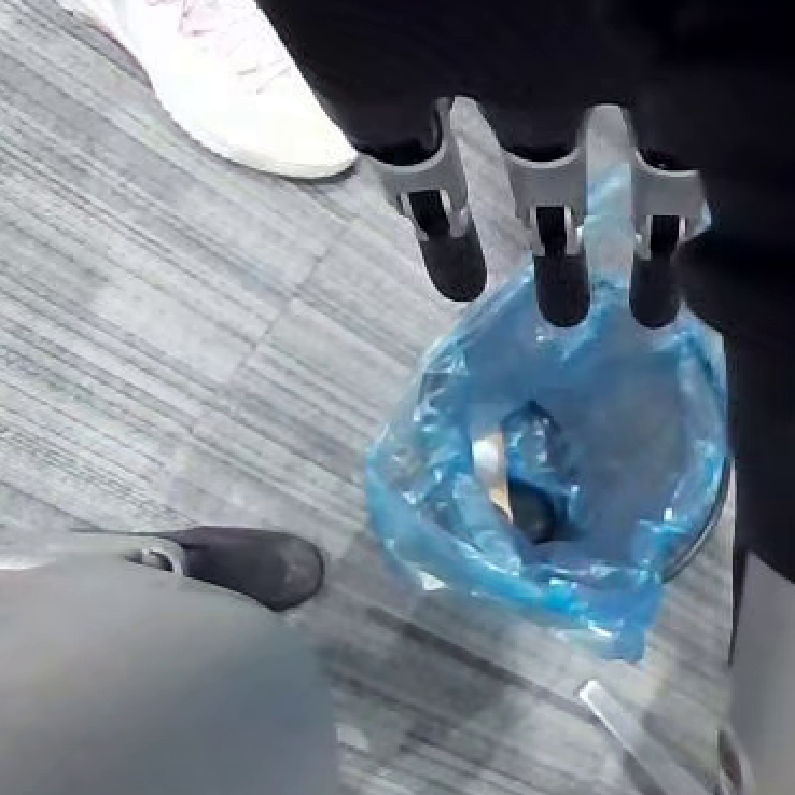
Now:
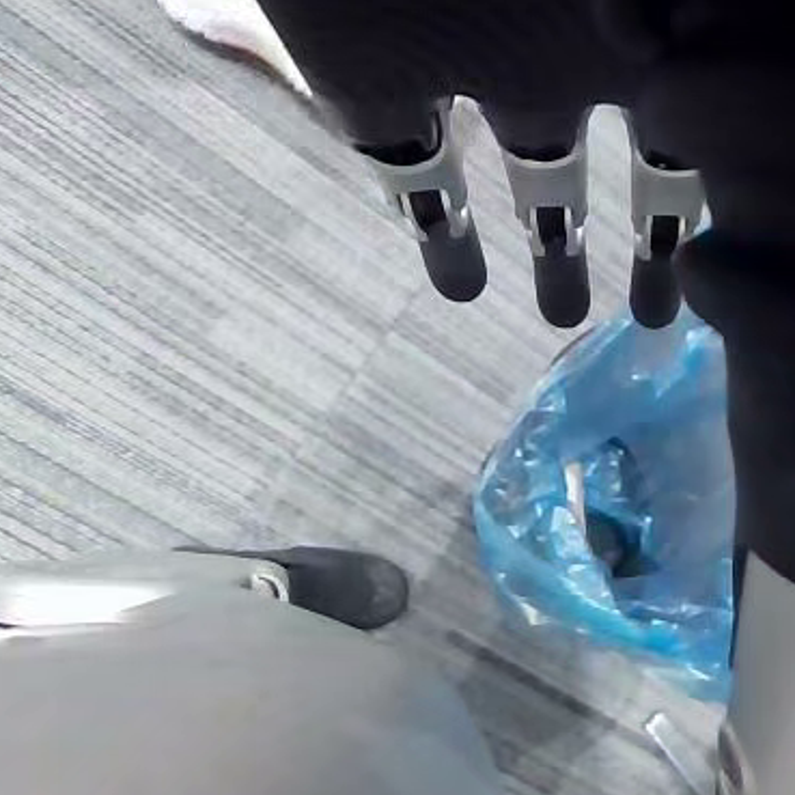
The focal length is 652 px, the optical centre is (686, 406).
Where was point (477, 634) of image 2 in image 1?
[400, 610]
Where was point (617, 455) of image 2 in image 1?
[542, 424]
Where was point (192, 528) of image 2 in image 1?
[81, 511]
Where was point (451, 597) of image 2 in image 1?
[371, 574]
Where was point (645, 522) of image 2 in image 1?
[571, 491]
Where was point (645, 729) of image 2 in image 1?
[578, 696]
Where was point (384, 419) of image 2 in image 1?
[291, 391]
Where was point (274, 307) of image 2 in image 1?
[163, 274]
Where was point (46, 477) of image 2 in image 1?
out of view
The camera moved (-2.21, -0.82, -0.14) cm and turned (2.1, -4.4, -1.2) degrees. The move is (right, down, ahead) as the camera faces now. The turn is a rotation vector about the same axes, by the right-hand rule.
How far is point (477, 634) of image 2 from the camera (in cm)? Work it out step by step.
In image 1: (400, 610)
Lens distortion: small
With the camera's turn undone = (400, 610) rotated by (-2.1, 4.4, 1.2) degrees = (451, 624)
Disparity in x = 451 - 477 = -26 px
Pixels from centre = 451 - 686 = -235 px
Depth = (focal length · move right - pixels from centre · move ahead) / disparity = (652 · (-2.21) - (-235) · (-0.14)) / (-26) = (-1440.92 - 32.9) / (-26) = -1473.82 / (-26) = 56.7 cm
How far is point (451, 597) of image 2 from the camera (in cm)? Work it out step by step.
In image 1: (371, 574)
Lens distortion: small
With the camera's turn undone = (371, 574) rotated by (-2.1, 4.4, 1.2) degrees = (424, 588)
Disparity in x = 424 - 451 = -27 px
Pixels from centre = 424 - 686 = -262 px
Depth = (focal length · move right - pixels from centre · move ahead) / disparity = (652 · (-2.21) - (-262) · (-0.14)) / (-27) = (-1440.92 - 36.68) / (-27) = -1477.6 / (-27) = 54.7 cm
